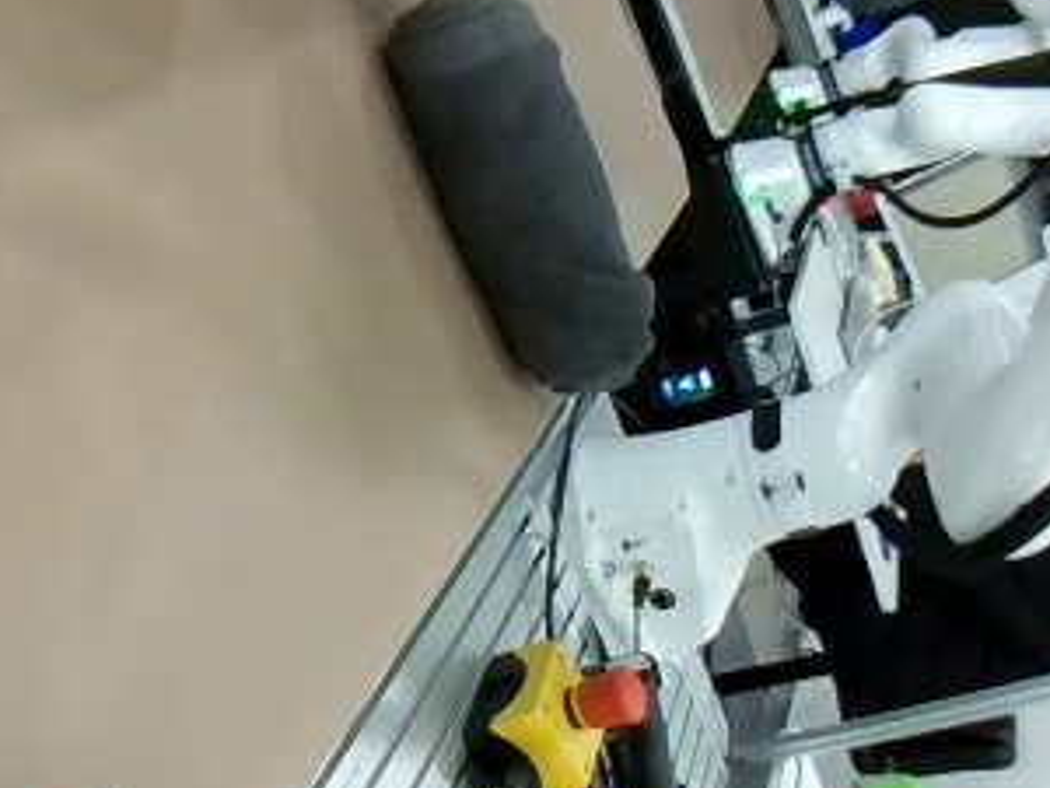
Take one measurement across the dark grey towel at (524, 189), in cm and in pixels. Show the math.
Actual size ≈ 8.0 cm
Endpoints: (445, 221), (597, 160)
Apparent size = √((597 - 445)² + (221 - 160)²) = 164 px
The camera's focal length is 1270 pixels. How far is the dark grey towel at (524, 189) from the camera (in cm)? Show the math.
Depth = focal length · actual size / apparent size = 1270 · 8.0 / 164 = 62.0 cm
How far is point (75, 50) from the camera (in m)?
0.387
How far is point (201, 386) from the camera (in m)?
0.407
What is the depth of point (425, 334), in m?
0.561
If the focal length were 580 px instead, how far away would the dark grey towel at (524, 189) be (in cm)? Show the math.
Depth = focal length · actual size / apparent size = 580 · 8.0 / 164 = 28.3 cm
